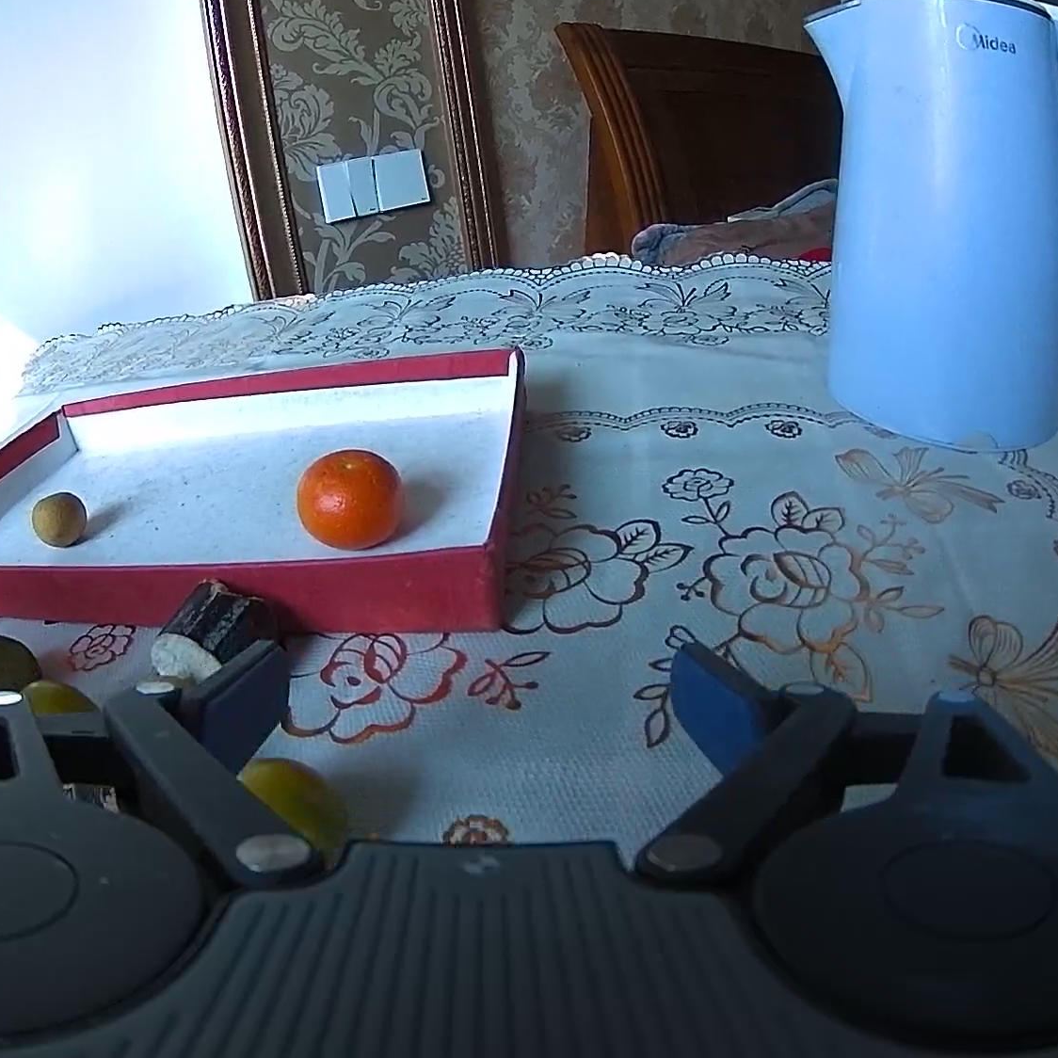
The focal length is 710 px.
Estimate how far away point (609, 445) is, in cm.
33.2
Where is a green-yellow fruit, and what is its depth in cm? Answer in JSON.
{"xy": [288, 787], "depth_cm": 14.8}
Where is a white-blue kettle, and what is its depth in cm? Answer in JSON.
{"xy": [962, 290], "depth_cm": 26.5}
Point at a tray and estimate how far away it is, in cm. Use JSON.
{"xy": [183, 476], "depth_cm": 36.9}
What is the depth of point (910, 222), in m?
0.273
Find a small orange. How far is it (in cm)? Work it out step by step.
Position in the image: (350, 502)
Edge pixels: (296, 499), (403, 499)
Span in pixels = 403 - 296 = 107 px
True span ≈ 4.2 cm
Distance = focal length × true span / span in pixels = 710 × 4.2 / 107 = 27.9 cm
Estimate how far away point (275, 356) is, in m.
0.547
